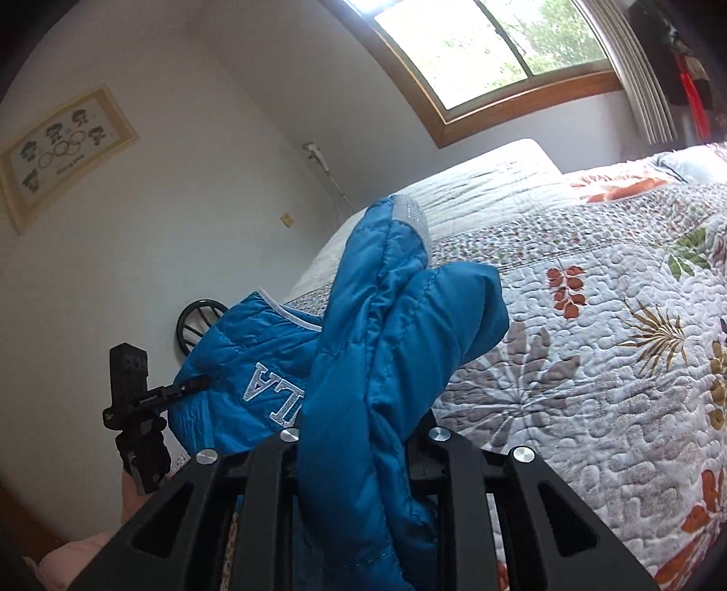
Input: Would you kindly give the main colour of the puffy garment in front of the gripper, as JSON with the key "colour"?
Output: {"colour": "blue"}
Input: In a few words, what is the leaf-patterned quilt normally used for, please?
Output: Covering a bed
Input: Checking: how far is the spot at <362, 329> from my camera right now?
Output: About 3.6 inches.
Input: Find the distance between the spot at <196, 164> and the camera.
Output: About 51.9 inches.
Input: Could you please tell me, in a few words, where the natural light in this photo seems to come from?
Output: The window at the top
